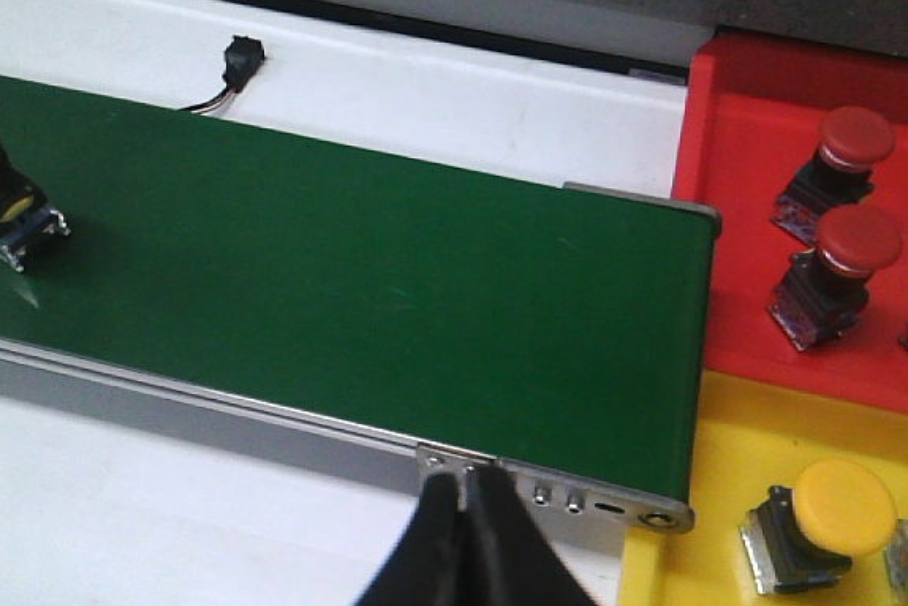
Which direction, left or right, do you sweep the yellow button located at (843, 507) to get it farther from the gripper, as the camera sees it?
A) right
B) left
A
Reading the picture upward from its lower edge, which comes last, the yellow button located at (843, 507) or the red button located at (858, 234)?
A) the red button
B) the yellow button
A
